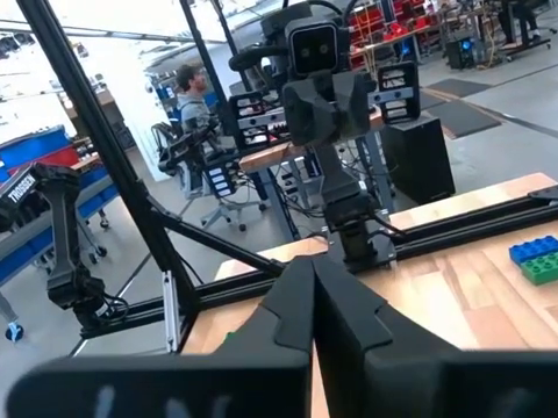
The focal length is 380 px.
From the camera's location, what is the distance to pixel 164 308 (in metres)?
0.730

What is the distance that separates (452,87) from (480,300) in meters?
5.262

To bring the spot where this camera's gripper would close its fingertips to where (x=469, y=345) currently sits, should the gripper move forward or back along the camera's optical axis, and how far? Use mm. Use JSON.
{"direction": "forward", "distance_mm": 358}

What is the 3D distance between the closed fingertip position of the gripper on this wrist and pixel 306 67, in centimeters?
33.4

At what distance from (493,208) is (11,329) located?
11.292 ft

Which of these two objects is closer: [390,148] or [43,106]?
[390,148]

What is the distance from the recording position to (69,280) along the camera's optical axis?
2.520 feet

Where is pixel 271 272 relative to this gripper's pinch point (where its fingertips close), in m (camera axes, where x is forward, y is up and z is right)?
(0.613, -0.104, -0.025)

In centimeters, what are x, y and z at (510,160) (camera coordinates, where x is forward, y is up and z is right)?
(264.2, 34.2, 164.7)

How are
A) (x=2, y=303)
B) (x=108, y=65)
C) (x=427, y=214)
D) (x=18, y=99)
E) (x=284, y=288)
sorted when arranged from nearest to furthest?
(x=284, y=288) → (x=427, y=214) → (x=2, y=303) → (x=18, y=99) → (x=108, y=65)

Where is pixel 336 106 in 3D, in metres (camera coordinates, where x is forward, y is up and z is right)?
(0.327, 0.090, 0.050)

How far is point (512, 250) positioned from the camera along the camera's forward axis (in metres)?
0.566

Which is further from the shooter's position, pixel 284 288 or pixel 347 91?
pixel 347 91

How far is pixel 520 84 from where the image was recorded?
13.827ft

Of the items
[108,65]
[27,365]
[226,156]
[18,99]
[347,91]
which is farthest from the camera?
[108,65]

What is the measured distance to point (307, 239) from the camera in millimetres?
883

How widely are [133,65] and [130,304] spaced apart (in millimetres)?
5043

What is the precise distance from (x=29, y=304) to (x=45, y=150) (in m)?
1.468

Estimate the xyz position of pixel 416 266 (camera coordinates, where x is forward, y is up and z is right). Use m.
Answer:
(0.648, -0.099, 0.238)

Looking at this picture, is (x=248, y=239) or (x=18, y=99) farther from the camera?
(x=18, y=99)

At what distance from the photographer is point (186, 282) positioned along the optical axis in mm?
754

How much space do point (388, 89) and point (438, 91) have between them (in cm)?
537.0

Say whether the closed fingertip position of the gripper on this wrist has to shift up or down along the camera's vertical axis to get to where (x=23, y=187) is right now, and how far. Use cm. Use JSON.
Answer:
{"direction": "up", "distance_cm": 6.1}

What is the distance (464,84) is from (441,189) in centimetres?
332.5

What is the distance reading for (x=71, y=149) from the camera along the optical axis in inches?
148.33

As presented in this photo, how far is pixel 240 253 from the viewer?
2.344 ft

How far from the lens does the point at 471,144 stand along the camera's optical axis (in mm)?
3152
